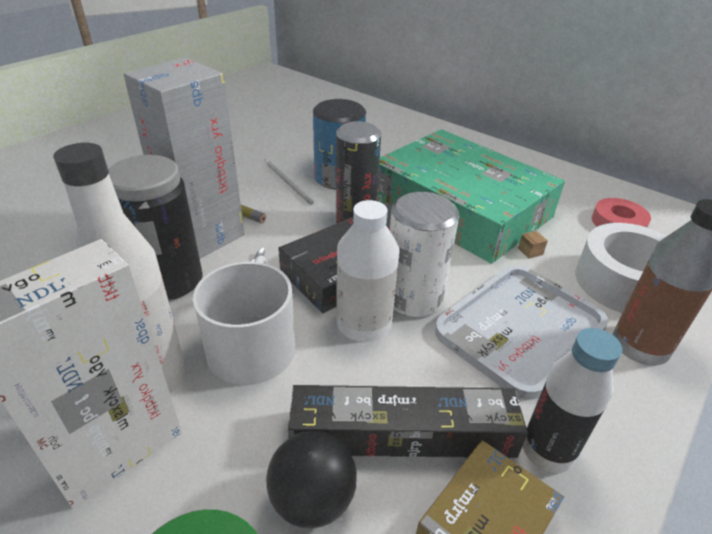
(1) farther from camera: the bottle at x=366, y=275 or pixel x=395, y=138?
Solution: Pixel x=395, y=138
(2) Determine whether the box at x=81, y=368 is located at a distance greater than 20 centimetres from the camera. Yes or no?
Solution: Yes
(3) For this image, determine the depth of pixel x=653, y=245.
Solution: About 61.4 centimetres
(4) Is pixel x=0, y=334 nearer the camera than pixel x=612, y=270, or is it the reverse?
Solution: Pixel x=0, y=334
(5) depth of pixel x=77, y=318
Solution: About 32.2 centimetres
